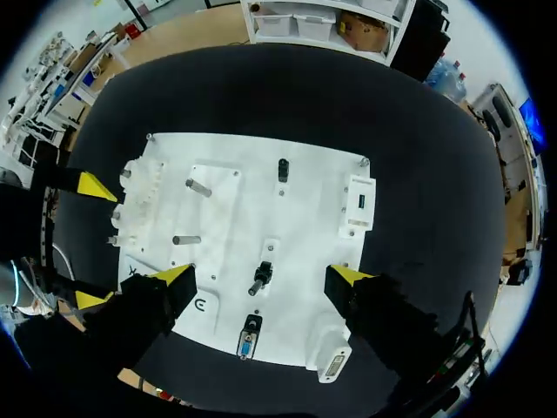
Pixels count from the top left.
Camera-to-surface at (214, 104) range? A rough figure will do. 22 cm.
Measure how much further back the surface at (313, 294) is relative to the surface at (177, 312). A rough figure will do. 9 cm.
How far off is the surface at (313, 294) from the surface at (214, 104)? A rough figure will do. 26 cm.
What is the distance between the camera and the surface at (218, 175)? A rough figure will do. 19 cm.
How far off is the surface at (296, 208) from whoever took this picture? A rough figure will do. 18 cm.
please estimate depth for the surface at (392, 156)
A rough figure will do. 18 cm.
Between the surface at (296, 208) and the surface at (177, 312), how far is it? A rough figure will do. 14 cm.
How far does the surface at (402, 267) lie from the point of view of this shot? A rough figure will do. 16 cm.
